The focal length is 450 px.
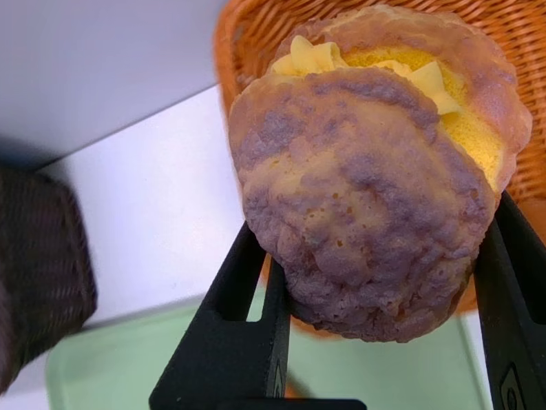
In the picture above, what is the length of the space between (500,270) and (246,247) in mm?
58

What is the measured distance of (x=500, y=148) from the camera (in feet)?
0.31

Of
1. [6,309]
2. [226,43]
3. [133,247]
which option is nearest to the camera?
[226,43]

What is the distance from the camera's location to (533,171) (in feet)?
0.78

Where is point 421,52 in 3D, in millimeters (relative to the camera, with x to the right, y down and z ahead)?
(33, -34, 96)

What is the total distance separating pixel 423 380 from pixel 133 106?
1.003ft

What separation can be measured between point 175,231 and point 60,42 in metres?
0.17

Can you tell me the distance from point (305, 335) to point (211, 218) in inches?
4.81

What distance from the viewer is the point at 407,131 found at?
0.09 meters

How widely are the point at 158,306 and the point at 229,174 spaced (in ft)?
0.42

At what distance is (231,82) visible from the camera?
0.825ft

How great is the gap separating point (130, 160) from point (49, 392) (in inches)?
9.04

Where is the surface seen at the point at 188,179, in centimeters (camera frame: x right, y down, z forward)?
(-6.9, -2.1, 38.9)

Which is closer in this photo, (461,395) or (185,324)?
(461,395)

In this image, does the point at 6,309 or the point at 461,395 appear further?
the point at 6,309

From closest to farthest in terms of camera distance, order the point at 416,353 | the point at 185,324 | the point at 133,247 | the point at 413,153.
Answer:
the point at 413,153 → the point at 416,353 → the point at 185,324 → the point at 133,247

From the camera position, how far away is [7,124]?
378 mm

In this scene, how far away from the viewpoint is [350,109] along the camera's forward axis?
0.09 metres

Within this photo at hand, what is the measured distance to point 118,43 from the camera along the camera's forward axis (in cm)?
29.6

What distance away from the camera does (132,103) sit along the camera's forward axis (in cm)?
38.1

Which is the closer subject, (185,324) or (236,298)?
(236,298)

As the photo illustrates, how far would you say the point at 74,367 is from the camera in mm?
441

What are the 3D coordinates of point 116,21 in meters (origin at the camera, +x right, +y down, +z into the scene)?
(-0.090, -0.107, 0.274)
